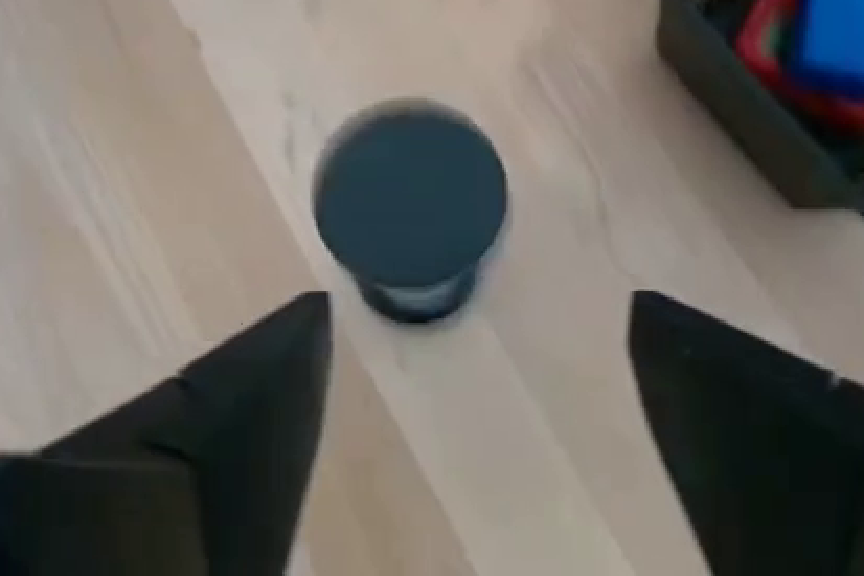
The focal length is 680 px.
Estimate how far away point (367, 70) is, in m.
0.28
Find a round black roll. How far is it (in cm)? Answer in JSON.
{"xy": [413, 179], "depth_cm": 16.1}
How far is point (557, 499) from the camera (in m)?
0.23
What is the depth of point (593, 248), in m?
0.25
